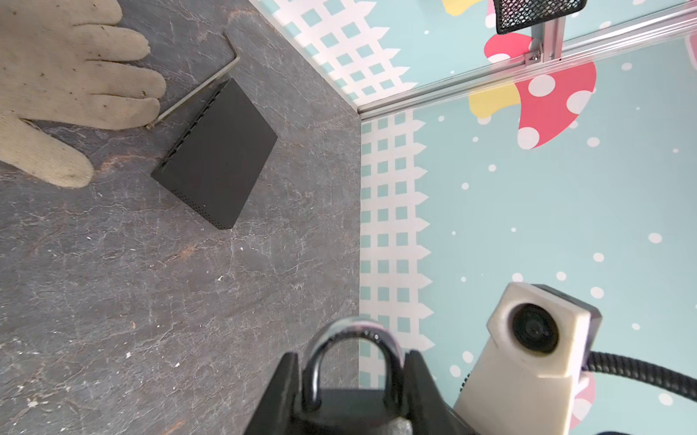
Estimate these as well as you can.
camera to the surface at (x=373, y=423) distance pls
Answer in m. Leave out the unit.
0.072
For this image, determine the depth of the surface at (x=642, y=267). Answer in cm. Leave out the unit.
48.9
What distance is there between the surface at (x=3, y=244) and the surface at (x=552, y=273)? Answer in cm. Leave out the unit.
71.8
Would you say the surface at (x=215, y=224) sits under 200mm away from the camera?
Nope
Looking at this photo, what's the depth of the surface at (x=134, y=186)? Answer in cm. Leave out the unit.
29.4
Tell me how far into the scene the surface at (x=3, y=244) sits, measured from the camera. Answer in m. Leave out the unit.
0.217
